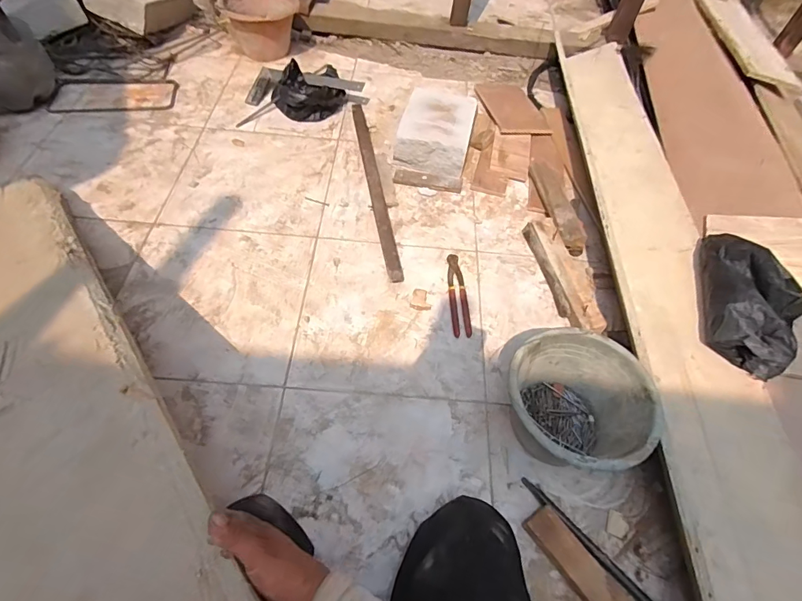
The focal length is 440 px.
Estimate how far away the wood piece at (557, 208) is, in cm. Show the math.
Edge pixels: (536, 160), (581, 255)
Actual span ≈ 28.1 cm
Apparent span = √((581 − 536)² + (255 − 160)²) = 105 px
Distance = focal length × actual span ÷ apparent span = 440 × 28.1 ÷ 105 = 117.8 cm
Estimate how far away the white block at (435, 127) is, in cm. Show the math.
Edge pixels: (445, 90), (426, 173)
Actual span ≈ 24.6 cm
Apparent span = √((445 − 426)² + (173 − 90)²) = 85 px
Distance = focal length × actual span ÷ apparent span = 440 × 24.6 ÷ 85 = 127.3 cm
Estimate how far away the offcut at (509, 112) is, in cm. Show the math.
Edge pixels: (475, 85), (552, 132)
Actual span ≈ 29.0 cm
Apparent span = √((552 − 475)² + (132 − 85)²) = 90 px
Distance = focal length × actual span ÷ apparent span = 440 × 29.0 ÷ 90 = 141.8 cm
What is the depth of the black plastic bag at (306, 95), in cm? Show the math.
Edge pixels: (271, 94), (346, 94)
Actual span ≈ 23.5 cm
Apparent span = 346 − 271 = 75 px
Distance = focal length × actual span ÷ apparent span = 440 × 23.5 ÷ 75 = 137.9 cm
